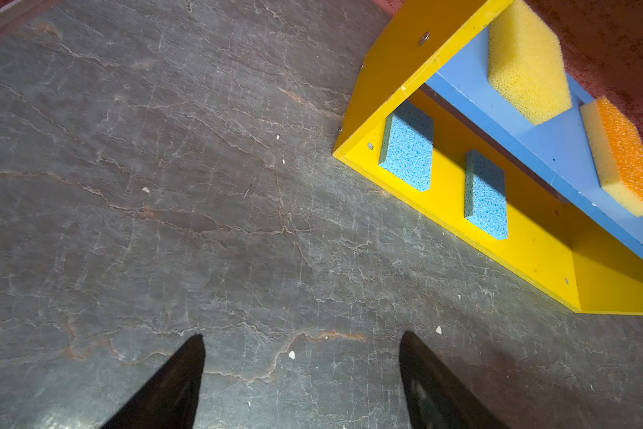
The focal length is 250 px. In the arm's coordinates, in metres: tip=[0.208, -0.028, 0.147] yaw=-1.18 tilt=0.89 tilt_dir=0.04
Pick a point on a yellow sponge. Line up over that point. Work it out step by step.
Yellow sponge: at (526, 72)
Where the gripper would land: (234, 323)
Error right in the image ≈ 0.197 m
Error up in the image ≈ 0.183 m
Image right, in the arm's axes = (cos(yaw), sin(yaw)) = (cos(-1.18), sin(-1.18)) = (0.381, -0.925)
Image up, in the arm's axes = (-sin(yaw), cos(yaw)) = (0.925, 0.381)
Move = error right * image right + error up * image up = 0.197 * (0.381, -0.925) + 0.183 * (0.925, 0.381) = (0.244, -0.113) m
Target = tip + move = (0.208, -0.028) + (0.244, -0.113) = (0.452, -0.141) m
Length of the move = sqrt(0.244^2 + (-0.113)^2) = 0.269 m
Lined up already (within 0.02 m)? 0.269 >= 0.02, so no
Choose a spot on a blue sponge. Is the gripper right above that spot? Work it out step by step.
Blue sponge: at (407, 145)
Where the gripper would land: (234, 323)
Error right in the image ≈ 0.210 m
Error up in the image ≈ 0.202 m
Image right, in the arm's axes = (cos(yaw), sin(yaw)) = (cos(-1.18), sin(-1.18)) = (0.381, -0.925)
Image up, in the arm's axes = (-sin(yaw), cos(yaw)) = (0.925, 0.381)
Move = error right * image right + error up * image up = 0.210 * (0.381, -0.925) + 0.202 * (0.925, 0.381) = (0.267, -0.117) m
Target = tip + move = (0.208, -0.028) + (0.267, -0.117) = (0.475, -0.145) m
Length of the move = sqrt(0.267^2 + (-0.117)^2) = 0.292 m
Lined up (within 0.02 m)? 0.292 >= 0.02, so no
